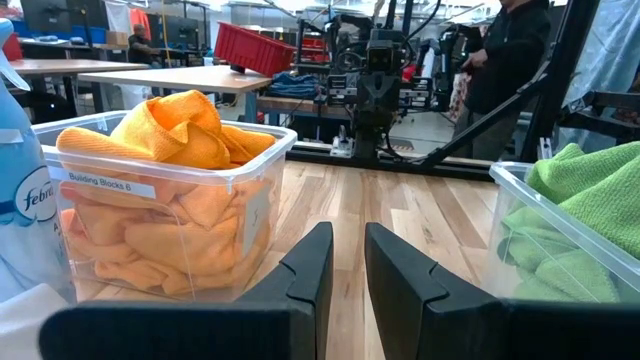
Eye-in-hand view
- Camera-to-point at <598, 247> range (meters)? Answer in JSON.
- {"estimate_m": 0.177}
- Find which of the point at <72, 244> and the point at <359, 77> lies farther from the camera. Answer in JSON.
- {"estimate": "point at <359, 77>"}
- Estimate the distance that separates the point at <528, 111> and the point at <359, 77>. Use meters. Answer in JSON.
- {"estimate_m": 0.447}
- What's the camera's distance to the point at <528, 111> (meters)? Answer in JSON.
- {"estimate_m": 0.739}
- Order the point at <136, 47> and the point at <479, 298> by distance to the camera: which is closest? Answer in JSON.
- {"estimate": "point at <479, 298>"}
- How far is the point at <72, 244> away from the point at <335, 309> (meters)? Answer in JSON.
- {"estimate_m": 0.275}
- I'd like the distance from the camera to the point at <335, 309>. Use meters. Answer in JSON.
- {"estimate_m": 0.330}
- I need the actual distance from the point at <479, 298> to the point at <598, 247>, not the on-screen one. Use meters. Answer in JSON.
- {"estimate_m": 0.172}
